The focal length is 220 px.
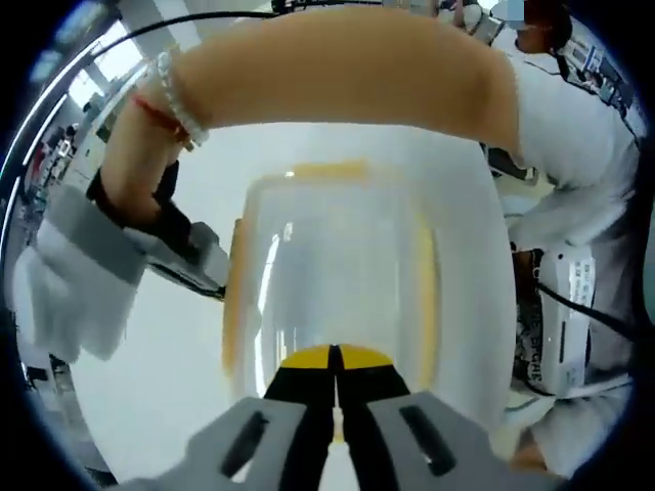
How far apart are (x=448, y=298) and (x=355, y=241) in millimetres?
118

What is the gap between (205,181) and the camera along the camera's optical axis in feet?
0.918

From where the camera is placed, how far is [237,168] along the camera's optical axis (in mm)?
278

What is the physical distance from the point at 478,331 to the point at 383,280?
0.128 m

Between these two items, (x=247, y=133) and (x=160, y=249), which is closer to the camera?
(x=160, y=249)

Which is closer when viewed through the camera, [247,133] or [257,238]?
[257,238]

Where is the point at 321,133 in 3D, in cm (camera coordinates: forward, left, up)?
(28.1, 1.5, 15.9)

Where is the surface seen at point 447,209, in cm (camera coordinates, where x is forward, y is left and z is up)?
(22.8, -13.7, 4.2)

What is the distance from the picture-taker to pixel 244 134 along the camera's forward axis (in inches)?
11.86

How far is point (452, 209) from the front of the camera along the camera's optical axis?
22.7 cm

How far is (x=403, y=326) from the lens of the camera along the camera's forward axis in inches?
7.74

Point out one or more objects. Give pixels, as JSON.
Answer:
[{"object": "clear storage box", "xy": [333, 276]}]

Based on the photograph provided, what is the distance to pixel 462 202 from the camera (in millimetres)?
229

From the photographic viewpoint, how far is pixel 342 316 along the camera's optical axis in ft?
0.677

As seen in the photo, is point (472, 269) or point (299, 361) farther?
point (472, 269)

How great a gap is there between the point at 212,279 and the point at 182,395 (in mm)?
239

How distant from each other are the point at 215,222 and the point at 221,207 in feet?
0.075

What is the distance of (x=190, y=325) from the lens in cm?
21.6
